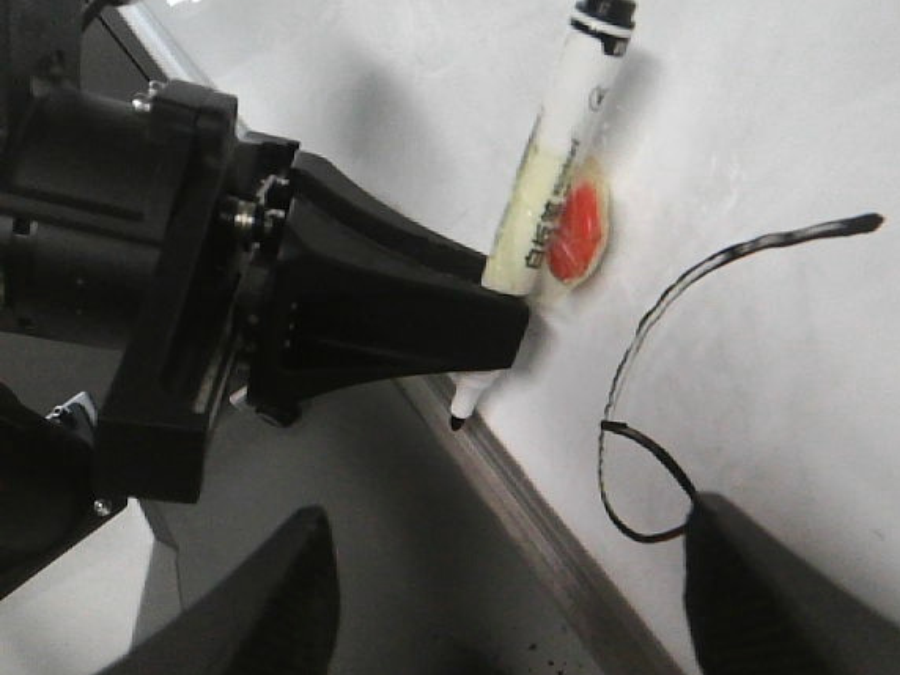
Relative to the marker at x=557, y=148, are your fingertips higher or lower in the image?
lower
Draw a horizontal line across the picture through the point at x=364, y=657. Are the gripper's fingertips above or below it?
above
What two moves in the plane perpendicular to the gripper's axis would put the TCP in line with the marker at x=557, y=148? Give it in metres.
0.014 m to the right / 0.049 m up
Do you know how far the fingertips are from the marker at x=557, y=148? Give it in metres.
0.125 m
